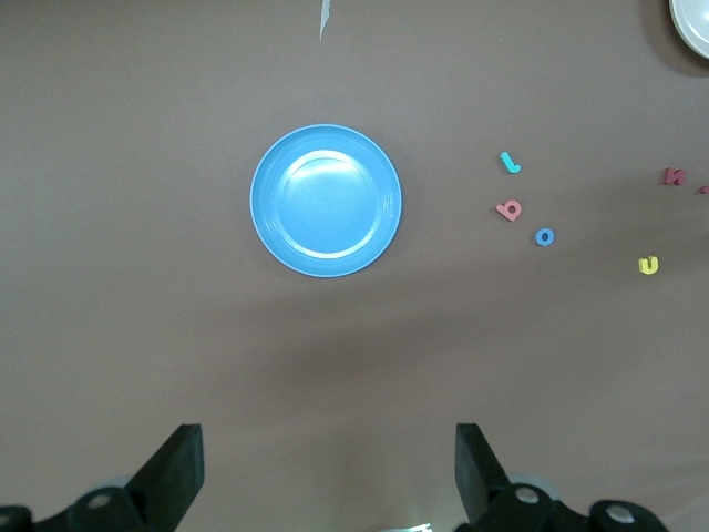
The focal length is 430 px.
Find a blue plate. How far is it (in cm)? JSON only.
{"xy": [326, 191], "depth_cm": 57.7}
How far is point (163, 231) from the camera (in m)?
0.58
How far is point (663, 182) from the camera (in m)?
0.60
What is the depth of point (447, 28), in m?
0.55
